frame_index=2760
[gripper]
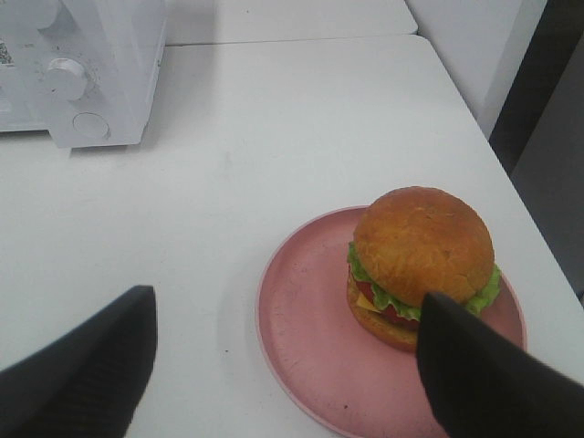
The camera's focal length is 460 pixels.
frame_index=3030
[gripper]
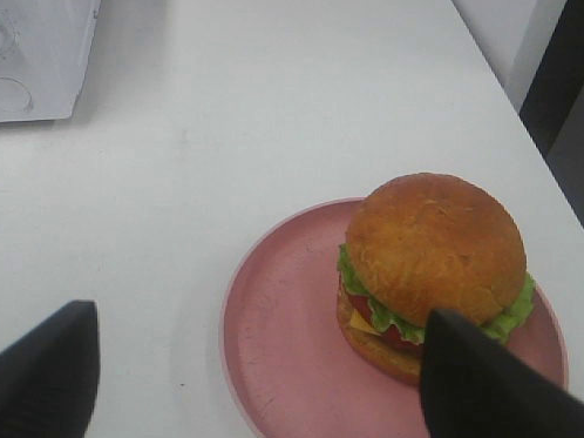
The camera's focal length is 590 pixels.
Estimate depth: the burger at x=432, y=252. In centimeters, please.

Along the camera's viewing axis, the burger at x=432, y=252 is 31.5 centimeters out.

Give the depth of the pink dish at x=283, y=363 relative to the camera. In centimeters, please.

The pink dish at x=283, y=363 appears at a camera distance of 36.7 centimeters.

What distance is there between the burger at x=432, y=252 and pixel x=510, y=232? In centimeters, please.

As the crow flies, the burger at x=432, y=252 to pixel x=510, y=232 is 4.6 centimeters.

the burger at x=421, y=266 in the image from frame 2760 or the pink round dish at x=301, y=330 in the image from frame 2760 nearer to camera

In the comparison between the burger at x=421, y=266 in the image from frame 2760 and the pink round dish at x=301, y=330 in the image from frame 2760, the closer to the camera is the burger.

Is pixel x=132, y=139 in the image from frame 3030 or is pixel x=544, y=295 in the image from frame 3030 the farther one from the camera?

Depth comparison of pixel x=132, y=139 in the image from frame 3030 and pixel x=544, y=295 in the image from frame 3030: the farther is pixel x=132, y=139 in the image from frame 3030.

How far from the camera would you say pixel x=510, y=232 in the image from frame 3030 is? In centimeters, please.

The distance from the camera to pixel x=510, y=232 in the image from frame 3030 is 32.4 centimeters.

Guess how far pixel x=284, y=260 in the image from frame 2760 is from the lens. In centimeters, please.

The z-distance from the camera to pixel x=284, y=260 in the image from frame 2760 is 39.6 centimeters.

